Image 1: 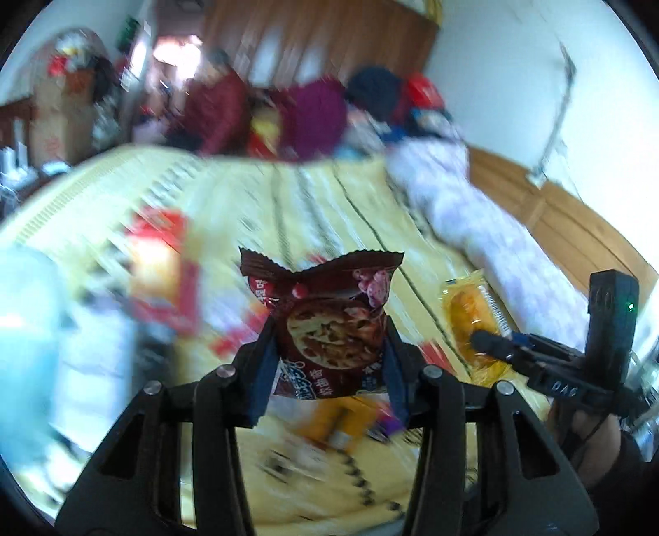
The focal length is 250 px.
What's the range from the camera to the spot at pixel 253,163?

It's about 46.0 in away.

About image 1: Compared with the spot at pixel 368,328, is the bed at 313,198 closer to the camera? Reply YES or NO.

NO.

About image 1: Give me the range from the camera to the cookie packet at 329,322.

Roughly 3.8 in from the viewpoint.

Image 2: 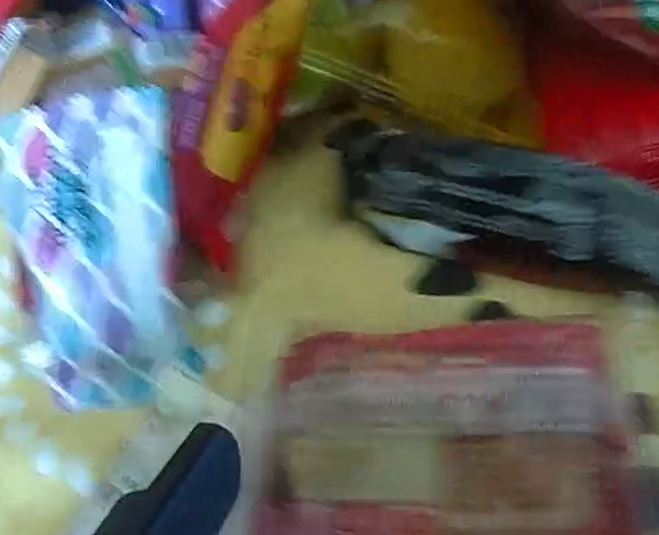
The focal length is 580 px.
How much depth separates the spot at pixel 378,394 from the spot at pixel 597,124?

1.0 in, approximately.

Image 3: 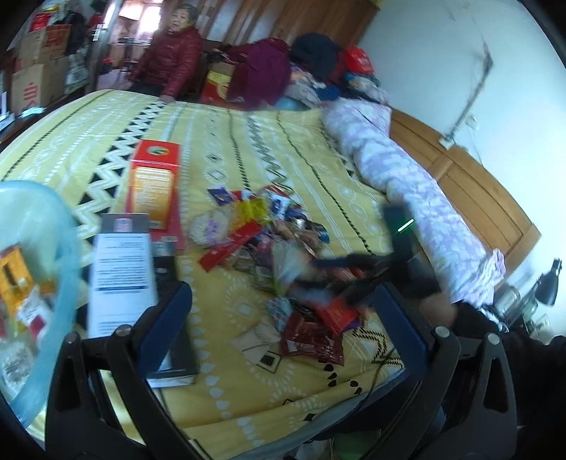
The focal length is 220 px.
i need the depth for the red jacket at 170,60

Somewhere near 37.9 in.

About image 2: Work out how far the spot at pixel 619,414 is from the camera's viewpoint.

That's 3.4 in.

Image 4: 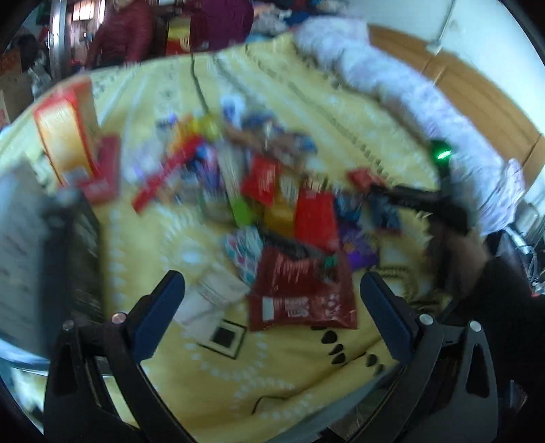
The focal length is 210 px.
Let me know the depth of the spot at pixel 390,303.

I'd estimate 2.9 in.

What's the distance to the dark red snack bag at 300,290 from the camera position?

It's roughly 8.0 in from the lens.

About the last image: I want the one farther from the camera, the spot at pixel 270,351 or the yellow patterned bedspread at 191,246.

the yellow patterned bedspread at 191,246

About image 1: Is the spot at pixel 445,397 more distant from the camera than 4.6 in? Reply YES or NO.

NO.

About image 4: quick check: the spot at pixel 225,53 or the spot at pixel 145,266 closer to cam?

The spot at pixel 145,266 is closer.

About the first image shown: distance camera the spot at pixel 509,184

I'd say 41.4 in.

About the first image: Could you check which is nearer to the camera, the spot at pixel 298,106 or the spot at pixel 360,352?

The closer one is the spot at pixel 360,352.

